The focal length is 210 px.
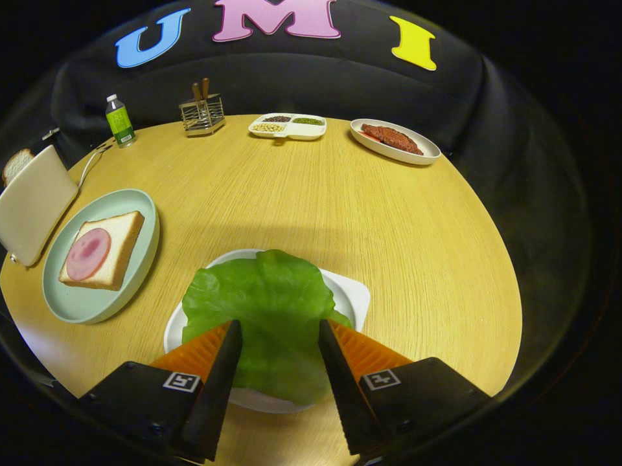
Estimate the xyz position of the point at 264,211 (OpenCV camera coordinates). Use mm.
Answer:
(-53, -28, 238)

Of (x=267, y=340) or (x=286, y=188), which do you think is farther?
(x=286, y=188)

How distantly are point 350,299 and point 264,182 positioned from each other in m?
0.20

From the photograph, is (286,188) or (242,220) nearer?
(242,220)

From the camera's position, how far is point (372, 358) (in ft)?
0.29

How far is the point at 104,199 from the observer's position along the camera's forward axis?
192 millimetres

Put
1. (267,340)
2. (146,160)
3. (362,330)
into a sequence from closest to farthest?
(267,340), (362,330), (146,160)

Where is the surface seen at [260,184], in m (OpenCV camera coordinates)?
(-0.066, -0.075, 0.272)

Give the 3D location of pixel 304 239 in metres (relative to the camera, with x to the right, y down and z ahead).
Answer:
(-0.007, 0.007, 0.217)

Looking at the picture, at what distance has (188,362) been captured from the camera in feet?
0.24

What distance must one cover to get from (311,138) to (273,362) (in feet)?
1.32

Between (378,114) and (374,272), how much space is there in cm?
59.0

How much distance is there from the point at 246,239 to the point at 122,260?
5.54 inches

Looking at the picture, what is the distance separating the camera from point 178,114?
1.663 ft

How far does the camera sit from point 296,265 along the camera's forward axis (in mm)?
161

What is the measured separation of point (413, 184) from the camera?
0.31m

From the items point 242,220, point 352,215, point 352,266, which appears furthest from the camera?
point 352,215

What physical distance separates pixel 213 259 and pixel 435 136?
78.2 cm

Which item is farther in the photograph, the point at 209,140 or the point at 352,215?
the point at 209,140

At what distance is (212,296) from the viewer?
14.0 centimetres

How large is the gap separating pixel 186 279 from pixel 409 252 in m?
0.23

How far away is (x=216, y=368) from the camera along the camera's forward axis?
74 millimetres

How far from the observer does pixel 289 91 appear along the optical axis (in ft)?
1.57
